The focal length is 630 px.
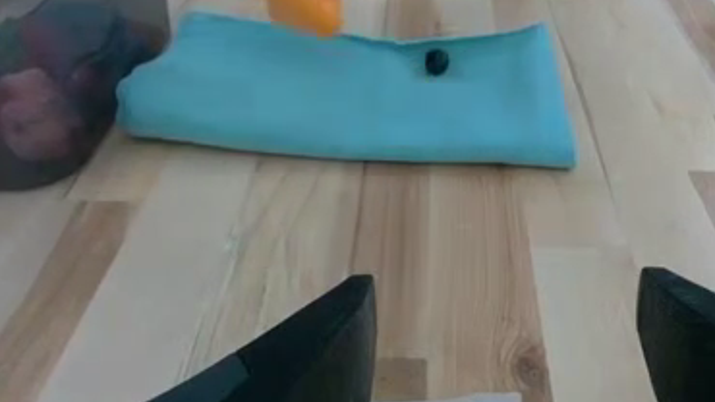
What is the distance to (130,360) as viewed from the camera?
0.240 m

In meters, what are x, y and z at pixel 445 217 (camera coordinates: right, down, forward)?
(0.041, 0.008, 0.287)

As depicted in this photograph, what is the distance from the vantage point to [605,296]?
245 mm

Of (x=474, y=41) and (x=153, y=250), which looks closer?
(x=153, y=250)

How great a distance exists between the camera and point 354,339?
8.9cm

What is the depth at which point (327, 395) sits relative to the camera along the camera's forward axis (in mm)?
79

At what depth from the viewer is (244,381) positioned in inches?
2.75

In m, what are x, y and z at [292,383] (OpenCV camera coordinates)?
(-0.007, 0.020, 0.069)

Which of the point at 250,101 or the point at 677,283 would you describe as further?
the point at 250,101

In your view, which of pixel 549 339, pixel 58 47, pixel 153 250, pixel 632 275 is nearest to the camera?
pixel 549 339

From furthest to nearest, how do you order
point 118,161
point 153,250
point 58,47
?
point 118,161 → point 58,47 → point 153,250

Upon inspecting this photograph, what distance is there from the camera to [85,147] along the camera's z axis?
333 millimetres

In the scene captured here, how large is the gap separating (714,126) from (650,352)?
292 millimetres

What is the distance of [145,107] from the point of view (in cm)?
32.8

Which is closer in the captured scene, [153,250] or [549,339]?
[549,339]

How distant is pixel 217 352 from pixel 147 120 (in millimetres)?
141

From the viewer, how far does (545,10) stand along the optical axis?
0.457 meters

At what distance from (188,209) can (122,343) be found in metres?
0.075

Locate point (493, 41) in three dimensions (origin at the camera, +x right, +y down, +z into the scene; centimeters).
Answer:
(8.4, -9.7, 37.3)

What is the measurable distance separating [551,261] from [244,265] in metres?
0.130

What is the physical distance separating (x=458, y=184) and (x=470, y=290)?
0.225 ft

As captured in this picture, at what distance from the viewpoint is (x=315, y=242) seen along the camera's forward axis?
28.0cm

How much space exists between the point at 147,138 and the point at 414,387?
7.91 inches
